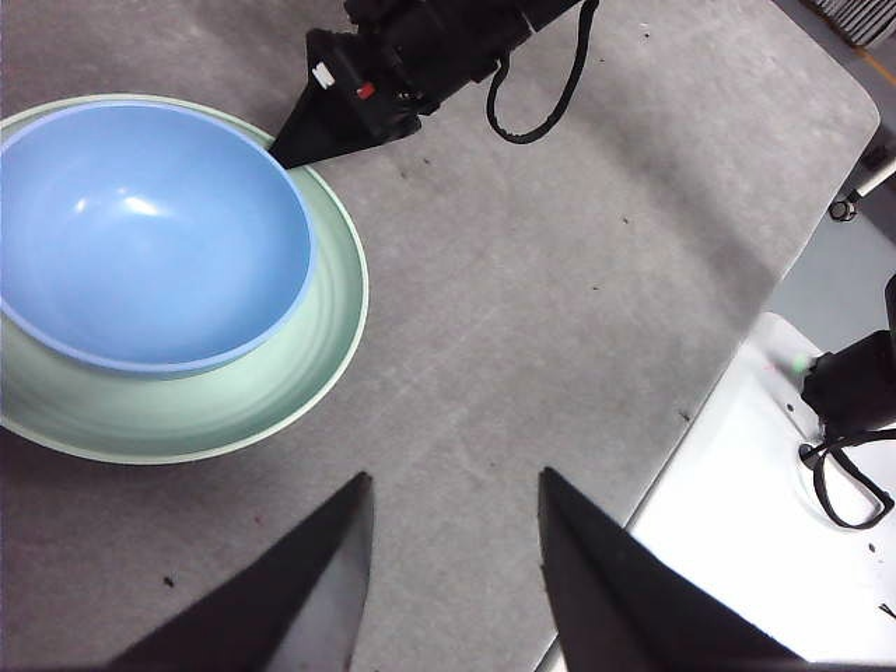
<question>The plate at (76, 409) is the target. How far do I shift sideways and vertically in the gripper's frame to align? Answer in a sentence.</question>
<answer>The gripper should go 16.3 centimeters to the left and 5.3 centimeters down.</answer>
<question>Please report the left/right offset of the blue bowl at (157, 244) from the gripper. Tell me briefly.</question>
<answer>Should be 15.3 centimeters to the left.</answer>
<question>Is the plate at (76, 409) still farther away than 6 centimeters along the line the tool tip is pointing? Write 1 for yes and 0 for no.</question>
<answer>1</answer>
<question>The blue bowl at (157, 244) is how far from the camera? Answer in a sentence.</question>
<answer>It's 32.2 centimeters away.</answer>
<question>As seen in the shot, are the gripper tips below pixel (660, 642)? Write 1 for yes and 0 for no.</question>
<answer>0.</answer>
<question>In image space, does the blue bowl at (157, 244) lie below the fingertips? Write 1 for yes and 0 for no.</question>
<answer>0.</answer>
